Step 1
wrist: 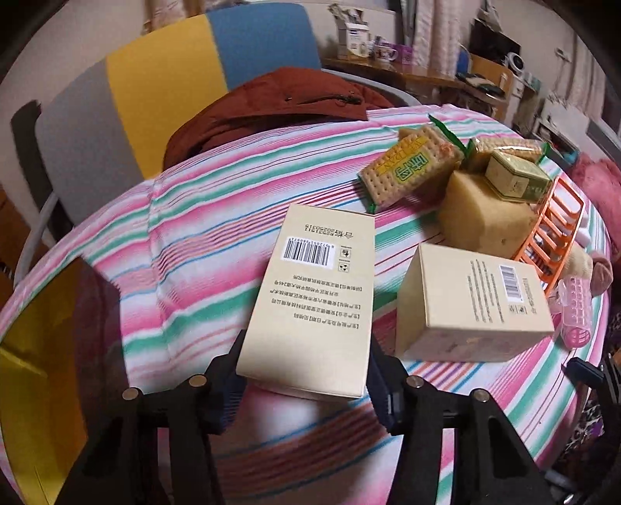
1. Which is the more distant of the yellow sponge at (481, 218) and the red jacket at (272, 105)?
The more distant is the red jacket.
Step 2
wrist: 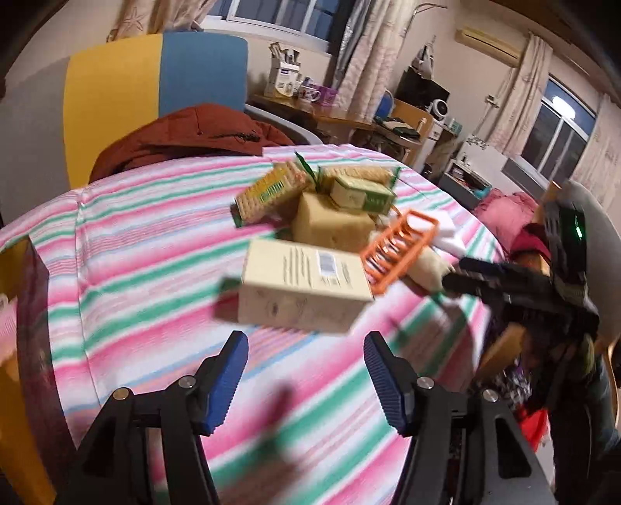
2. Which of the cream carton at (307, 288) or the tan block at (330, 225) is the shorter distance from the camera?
The cream carton is closest.
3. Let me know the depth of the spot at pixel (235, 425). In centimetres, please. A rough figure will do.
It's about 13 centimetres away.
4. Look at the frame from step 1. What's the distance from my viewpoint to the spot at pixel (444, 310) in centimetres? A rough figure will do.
Estimated at 9 centimetres.
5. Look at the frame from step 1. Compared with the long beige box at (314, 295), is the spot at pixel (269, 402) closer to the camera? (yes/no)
No
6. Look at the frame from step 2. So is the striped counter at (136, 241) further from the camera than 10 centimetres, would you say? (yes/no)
Yes
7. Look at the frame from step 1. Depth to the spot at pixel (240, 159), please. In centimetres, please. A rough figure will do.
Approximately 27 centimetres.
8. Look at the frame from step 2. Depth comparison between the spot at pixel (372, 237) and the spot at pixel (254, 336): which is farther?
It would be the spot at pixel (372, 237).
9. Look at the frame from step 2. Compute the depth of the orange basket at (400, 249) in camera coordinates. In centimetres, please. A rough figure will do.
Roughly 25 centimetres.
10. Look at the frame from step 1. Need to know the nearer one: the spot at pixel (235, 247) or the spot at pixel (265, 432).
The closer one is the spot at pixel (265, 432).
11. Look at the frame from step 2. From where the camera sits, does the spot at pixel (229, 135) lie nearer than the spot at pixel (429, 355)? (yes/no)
No
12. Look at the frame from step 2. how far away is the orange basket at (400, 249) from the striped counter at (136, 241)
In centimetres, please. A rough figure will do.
It's about 29 centimetres.
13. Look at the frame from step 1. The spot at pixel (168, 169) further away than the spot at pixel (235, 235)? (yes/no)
Yes
